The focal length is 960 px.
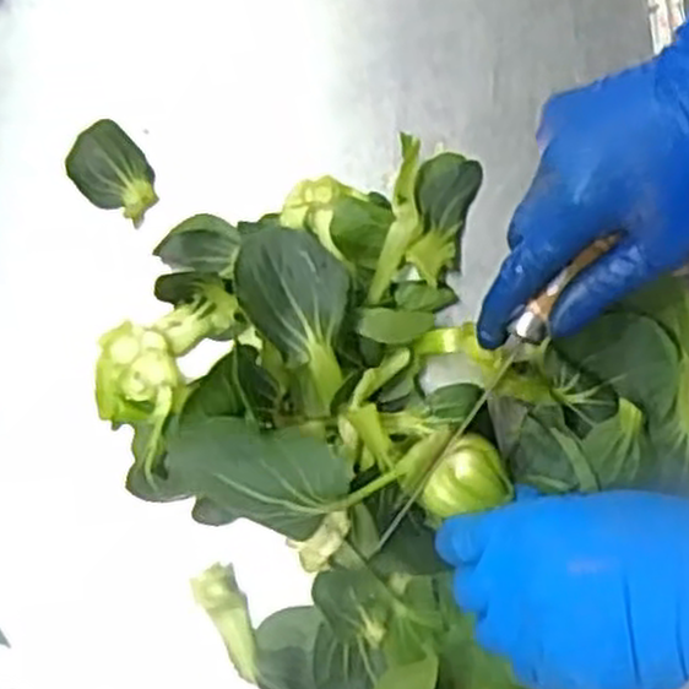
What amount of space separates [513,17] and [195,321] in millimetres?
212

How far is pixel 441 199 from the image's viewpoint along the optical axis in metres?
0.437

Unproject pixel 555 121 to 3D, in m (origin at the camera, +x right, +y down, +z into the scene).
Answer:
(0.082, -0.086, 0.366)

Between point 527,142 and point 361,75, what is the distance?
0.283 feet

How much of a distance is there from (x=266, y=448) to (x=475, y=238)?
0.458 ft

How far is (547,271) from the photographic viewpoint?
36.7 cm

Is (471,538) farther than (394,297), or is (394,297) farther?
(394,297)

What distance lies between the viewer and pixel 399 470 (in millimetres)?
392

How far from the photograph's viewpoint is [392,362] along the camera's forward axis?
0.419 meters

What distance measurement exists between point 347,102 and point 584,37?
0.119 metres

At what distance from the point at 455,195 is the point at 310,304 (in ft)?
0.293

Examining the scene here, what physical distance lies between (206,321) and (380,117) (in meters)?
0.126

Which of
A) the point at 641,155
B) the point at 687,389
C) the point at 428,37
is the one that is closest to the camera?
the point at 641,155

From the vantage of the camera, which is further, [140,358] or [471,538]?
[140,358]

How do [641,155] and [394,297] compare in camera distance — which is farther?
[394,297]

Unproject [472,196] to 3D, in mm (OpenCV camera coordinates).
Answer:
(60, -69, 443)

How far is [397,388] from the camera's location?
1.396 feet

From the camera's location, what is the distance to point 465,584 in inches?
14.13

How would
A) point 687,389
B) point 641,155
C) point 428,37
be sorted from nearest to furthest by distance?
point 641,155 → point 687,389 → point 428,37

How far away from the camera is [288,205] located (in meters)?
0.449

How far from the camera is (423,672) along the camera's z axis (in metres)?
0.378

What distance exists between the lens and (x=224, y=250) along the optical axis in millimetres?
446

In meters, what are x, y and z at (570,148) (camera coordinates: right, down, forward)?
(0.084, -0.073, 0.351)
